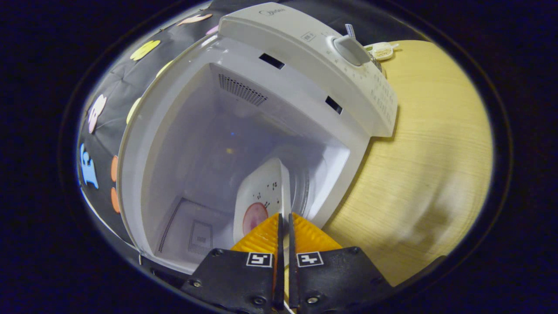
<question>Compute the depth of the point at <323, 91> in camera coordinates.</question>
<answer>About 12.1 centimetres</answer>
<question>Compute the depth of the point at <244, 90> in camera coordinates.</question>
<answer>About 12.0 centimetres</answer>
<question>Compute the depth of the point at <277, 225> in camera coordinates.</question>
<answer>About 11.2 centimetres</answer>
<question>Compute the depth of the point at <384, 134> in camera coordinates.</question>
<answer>About 14.0 centimetres</answer>
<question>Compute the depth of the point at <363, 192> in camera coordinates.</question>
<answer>About 15.4 centimetres</answer>
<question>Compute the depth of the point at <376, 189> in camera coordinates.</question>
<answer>About 13.8 centimetres</answer>
